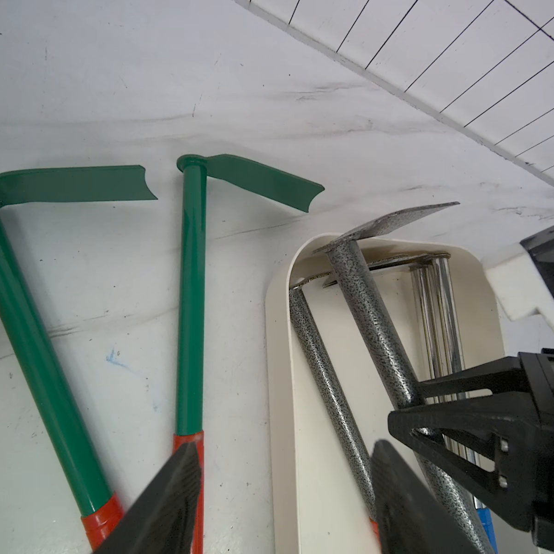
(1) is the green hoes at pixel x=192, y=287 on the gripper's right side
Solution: no
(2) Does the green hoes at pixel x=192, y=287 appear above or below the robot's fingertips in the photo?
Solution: above
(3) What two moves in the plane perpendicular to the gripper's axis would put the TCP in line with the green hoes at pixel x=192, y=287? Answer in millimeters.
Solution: 70 millimetres to the left, 40 millimetres down
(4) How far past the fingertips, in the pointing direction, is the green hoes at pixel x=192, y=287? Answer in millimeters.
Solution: 175 millimetres
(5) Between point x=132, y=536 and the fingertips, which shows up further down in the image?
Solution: point x=132, y=536
